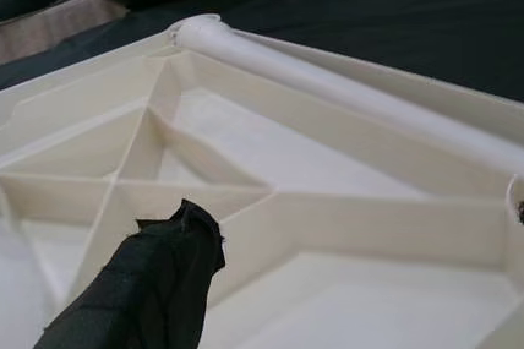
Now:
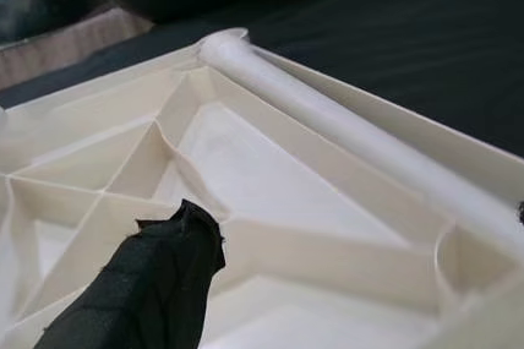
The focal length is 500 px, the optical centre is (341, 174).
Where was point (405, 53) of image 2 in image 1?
[400, 40]
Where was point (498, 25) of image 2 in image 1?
[495, 12]
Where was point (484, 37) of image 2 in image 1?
[481, 24]
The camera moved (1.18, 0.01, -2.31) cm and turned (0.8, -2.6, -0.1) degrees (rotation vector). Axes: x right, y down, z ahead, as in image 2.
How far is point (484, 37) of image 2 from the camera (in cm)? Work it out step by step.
In image 1: (481, 24)
Lens distortion: small
Corrected for the turn = (481, 24) rotated by (-0.8, 2.6, 0.1) degrees = (505, 30)
Parallax in x = 505 - 484 = 21 px
Pixels from centre = 505 - 341 = 164 px
Depth = (focal length * move right - pixels from centre * move ahead) / parallax = (500 * 1.18 - 164 * (-2.31)) / 21 = (590 - (-378.84)) / 21 = 968.84 / 21 = 46.1 cm
